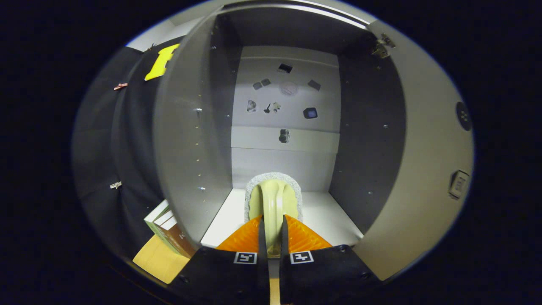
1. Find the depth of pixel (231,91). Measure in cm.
35.6
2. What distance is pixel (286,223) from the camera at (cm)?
12.0
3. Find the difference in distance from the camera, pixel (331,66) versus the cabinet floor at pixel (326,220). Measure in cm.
6.8
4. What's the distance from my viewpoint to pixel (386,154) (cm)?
21.6
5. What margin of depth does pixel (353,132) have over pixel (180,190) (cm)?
17.7
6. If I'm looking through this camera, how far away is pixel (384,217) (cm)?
16.8
